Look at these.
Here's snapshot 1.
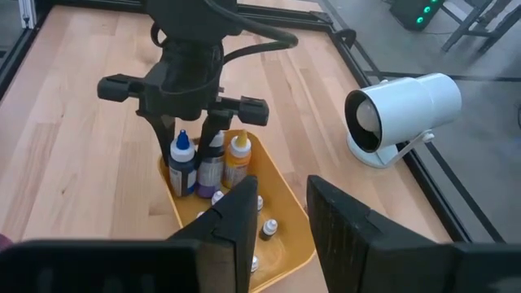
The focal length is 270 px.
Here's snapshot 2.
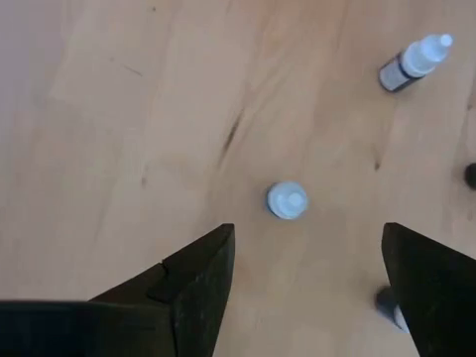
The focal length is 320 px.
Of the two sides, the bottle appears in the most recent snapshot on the right.
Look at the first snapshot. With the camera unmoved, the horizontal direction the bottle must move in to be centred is right.
